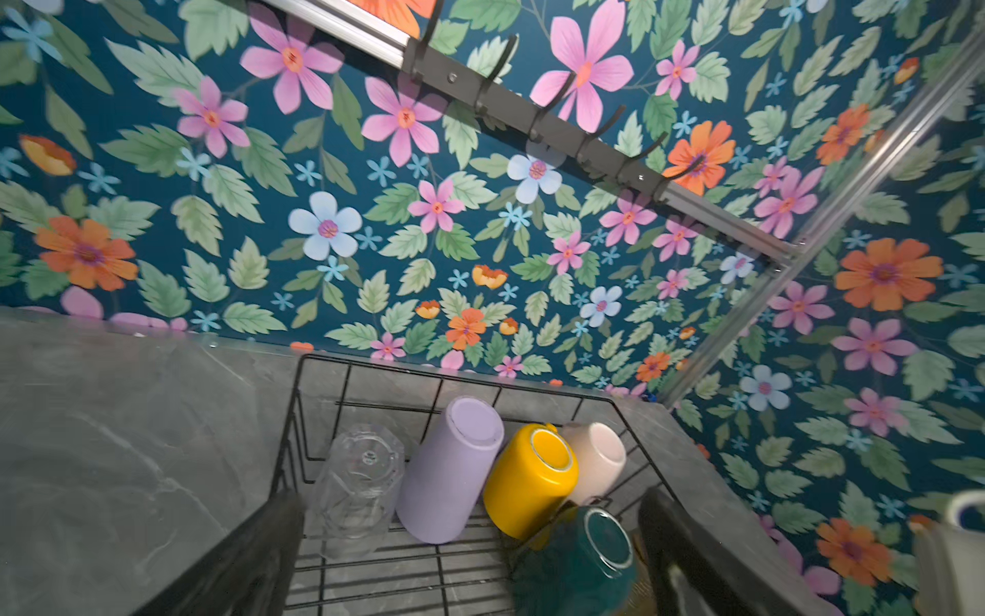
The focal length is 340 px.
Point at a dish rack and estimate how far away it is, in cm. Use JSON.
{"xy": [412, 578], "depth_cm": 34.6}
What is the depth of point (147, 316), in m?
0.458
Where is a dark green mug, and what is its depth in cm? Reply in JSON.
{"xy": [576, 568], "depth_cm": 29.0}
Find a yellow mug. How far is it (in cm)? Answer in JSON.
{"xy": [531, 482], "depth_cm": 35.6}
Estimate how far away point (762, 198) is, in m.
0.610
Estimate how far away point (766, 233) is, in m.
0.629
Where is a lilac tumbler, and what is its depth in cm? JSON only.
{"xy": [449, 465], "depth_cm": 31.4}
